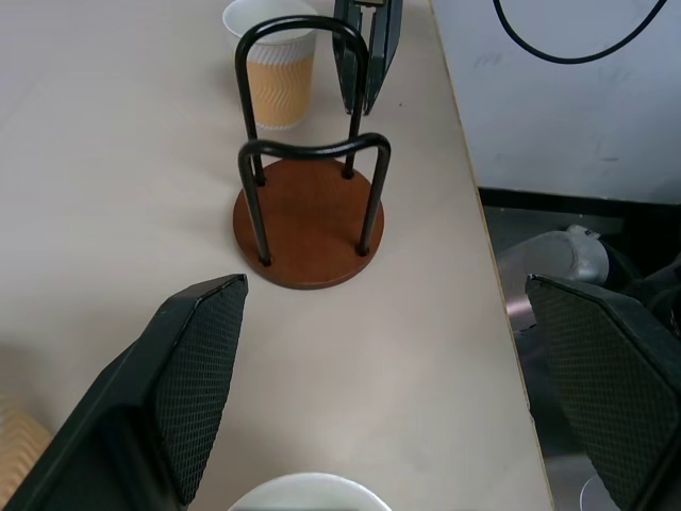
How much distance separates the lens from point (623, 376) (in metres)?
0.068

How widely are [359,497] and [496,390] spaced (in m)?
0.145

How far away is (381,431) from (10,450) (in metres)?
0.173

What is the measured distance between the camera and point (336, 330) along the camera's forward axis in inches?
10.56

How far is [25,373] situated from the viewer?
0.239m

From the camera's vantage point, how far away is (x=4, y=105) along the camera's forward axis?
0.355 metres

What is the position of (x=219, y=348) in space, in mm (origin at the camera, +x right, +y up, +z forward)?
(-24, -18, 83)

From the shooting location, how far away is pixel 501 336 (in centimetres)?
27.4

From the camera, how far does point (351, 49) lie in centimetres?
22.0

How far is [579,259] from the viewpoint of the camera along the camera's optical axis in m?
0.416

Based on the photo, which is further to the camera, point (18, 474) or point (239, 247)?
point (239, 247)

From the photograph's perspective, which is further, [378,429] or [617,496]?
[378,429]

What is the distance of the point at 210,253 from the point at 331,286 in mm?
87

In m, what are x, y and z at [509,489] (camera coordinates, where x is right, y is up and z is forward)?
(0.092, -0.127, 0.227)

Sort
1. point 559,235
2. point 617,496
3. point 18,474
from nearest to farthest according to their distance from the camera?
point 617,496 → point 18,474 → point 559,235

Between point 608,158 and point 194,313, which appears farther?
point 608,158

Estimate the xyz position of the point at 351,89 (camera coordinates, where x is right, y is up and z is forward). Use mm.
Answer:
(6, 95, 235)

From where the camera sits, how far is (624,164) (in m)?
1.029

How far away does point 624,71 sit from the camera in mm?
818

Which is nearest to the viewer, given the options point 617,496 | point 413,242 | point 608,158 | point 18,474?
point 617,496

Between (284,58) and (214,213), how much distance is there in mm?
124

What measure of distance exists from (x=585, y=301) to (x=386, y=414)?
18.5 cm

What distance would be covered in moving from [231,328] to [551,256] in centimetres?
42.6
